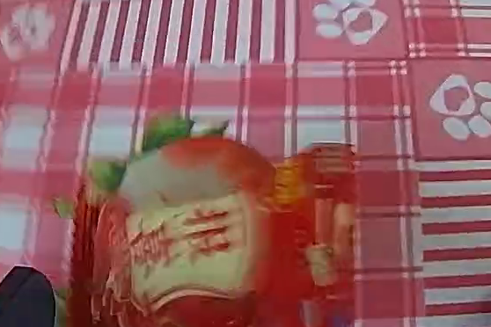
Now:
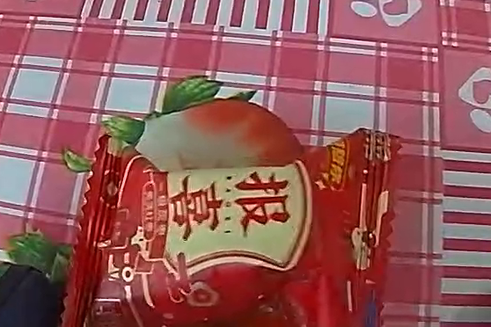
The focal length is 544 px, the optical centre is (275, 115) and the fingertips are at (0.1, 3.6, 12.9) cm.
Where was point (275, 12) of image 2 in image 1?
[243, 43]
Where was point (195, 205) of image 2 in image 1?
[150, 245]
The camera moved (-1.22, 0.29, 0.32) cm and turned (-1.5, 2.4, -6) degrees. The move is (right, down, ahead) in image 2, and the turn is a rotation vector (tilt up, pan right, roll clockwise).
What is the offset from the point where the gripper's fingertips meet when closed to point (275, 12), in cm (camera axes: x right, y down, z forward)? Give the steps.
In image 1: (243, 43)
Lens distortion: small
Corrected for the turn = (243, 43) rotated by (1.5, -2.4, 6) degrees = (228, 24)
Parallax in x = 228 - 275 = -47 px
Pixels from centre = 228 - 275 = -47 px
Depth = (focal length * move right - pixels from centre * move ahead) / parallax = (544 * (-1.22) - (-47) * 0.32) / (-47) = (-663.68 - (-15.04)) / (-47) = -648.64 / (-47) = 13.8 cm
Right of the camera = (x - centre x) * depth / focal length = (275 - 275) * 13.8 / 544 = 0.0 cm
Down from the camera = (y - centre y) * depth / focal length = (12 - 115) * 13.8 / 544 = -2.6 cm
From the fingertips = (right, down, depth) - fingertips = (0.0, -2.6, 13.8) - (0.1, 3.6, 12.9) = (-0.1, -6.2, 0.9) cm
Would closing now pinch that exact spot? no
